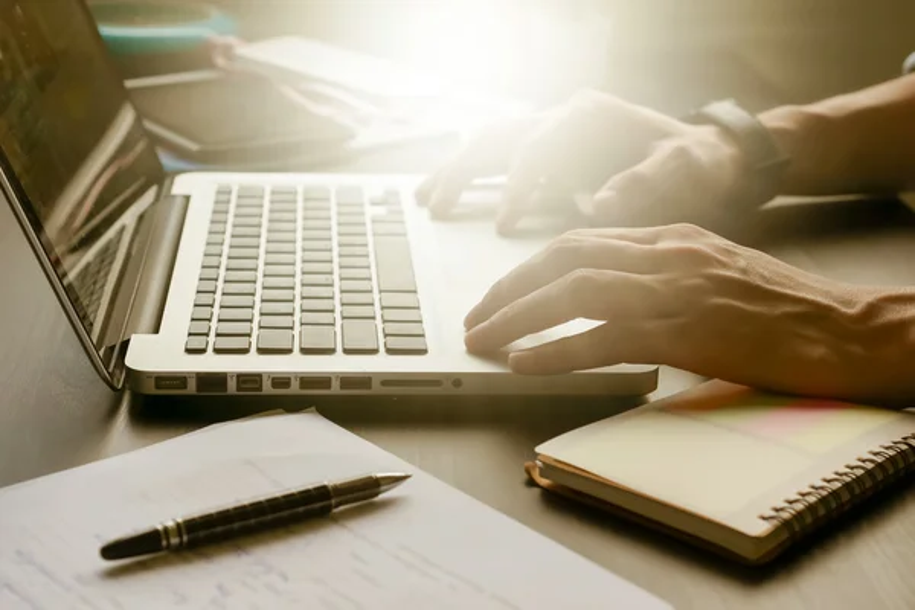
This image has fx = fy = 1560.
Judge whether the spot at pixel <565, 353> lies more than 130 cm away from the camera.

nope

distance camera the wristwatch seen at <749, 147>
(in cm)

roughly 91.6 cm

Tell me how far into the scene the laptop keyboard seen at <307, 273> sits, measured from the camera. (in cm)

roughly 75.8 cm

Let me know the depth of the pen seen at <253, 516>. (in cm)

roughly 58.7 cm

how far away is the spot at pixel <857, 194> from the pen seen at <253, 516>
(in cm)

roughly 52.0 cm

Tell me if the spot at pixel <857, 194> is farther away than the spot at pixel <715, 470>.

yep

Please estimate how far the laptop keyboard seen at <307, 273> lies from the wristwatch seen at <749, 147>. (in cm)

roughly 30.1 cm

Please tell me the depth of the spot at pixel <648, 287> as seen from the camera. (in cm)

roughly 68.2 cm

